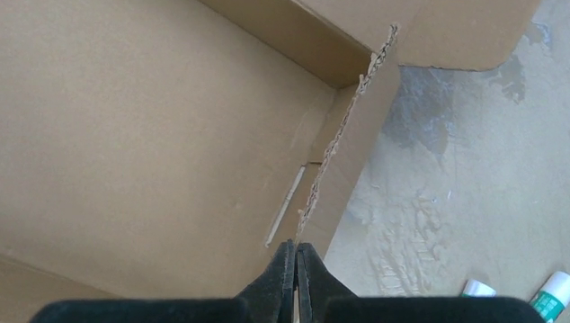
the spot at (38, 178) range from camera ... 9.1 inches
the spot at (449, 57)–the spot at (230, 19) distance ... 5.4 inches
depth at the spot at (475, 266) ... 11.3 inches
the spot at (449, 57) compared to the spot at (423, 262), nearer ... the spot at (449, 57)
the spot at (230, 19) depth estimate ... 9.9 inches
